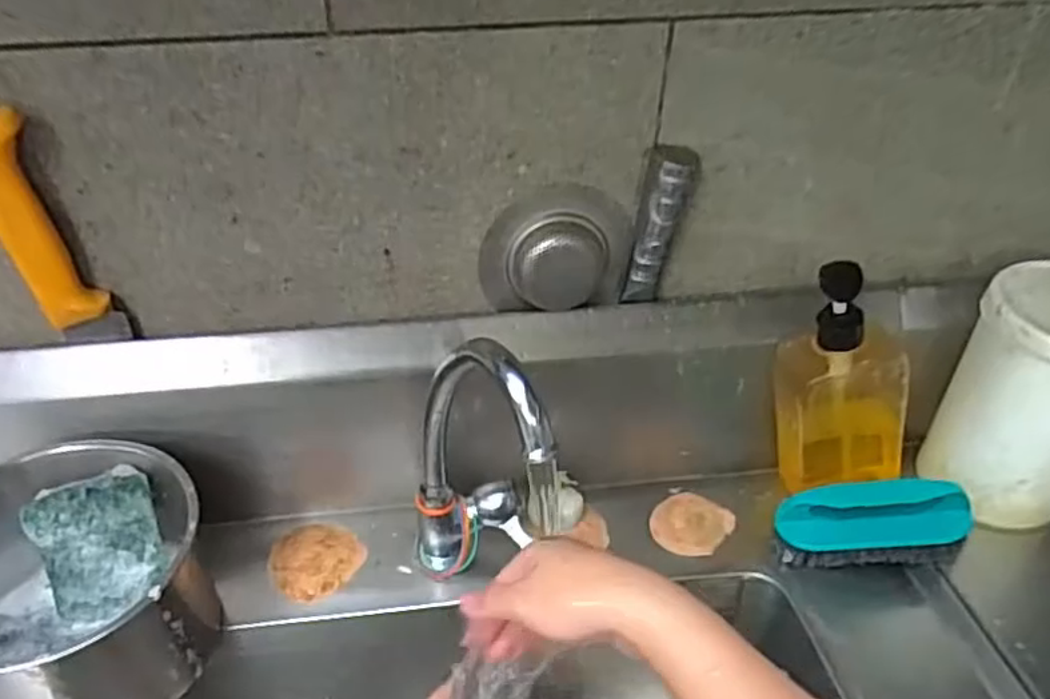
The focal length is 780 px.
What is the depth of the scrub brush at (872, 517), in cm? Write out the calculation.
Edges: (772, 527), (973, 518)
Physical size across the view ≈ 15.2 cm
Apparent size = √((973 − 772)² + (527 − 518)²) = 201 px
Distance = focal length × physical size / apparent size = 780 × 15.2 / 201 = 59.0 cm
